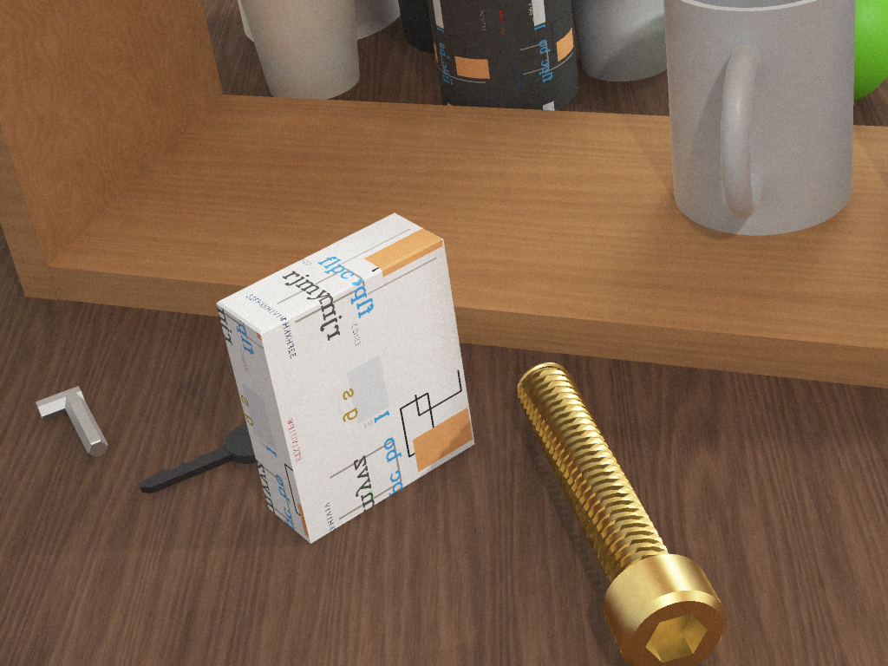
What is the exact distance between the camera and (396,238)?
487 millimetres

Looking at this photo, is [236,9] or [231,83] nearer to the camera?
[231,83]

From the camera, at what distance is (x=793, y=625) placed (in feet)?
1.46

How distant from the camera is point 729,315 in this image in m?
0.55

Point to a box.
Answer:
[349,373]

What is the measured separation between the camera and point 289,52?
759 mm

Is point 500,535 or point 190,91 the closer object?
point 500,535

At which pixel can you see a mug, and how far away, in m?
[786,111], 0.558 m

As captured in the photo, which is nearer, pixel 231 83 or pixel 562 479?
pixel 562 479

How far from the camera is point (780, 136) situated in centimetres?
56.4

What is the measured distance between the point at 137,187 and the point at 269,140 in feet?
0.21

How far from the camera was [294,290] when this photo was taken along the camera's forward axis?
1.542ft

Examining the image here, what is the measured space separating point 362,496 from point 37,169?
0.721 feet

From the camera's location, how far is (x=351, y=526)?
505 mm

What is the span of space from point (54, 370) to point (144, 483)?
0.09 metres

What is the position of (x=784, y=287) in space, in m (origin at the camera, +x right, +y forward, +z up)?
(0.123, 0.557, 0.016)

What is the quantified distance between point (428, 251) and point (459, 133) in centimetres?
21.8

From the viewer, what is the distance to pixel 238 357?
1.562ft

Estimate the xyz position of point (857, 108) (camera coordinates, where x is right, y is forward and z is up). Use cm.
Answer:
(18.6, 69.6, 10.1)
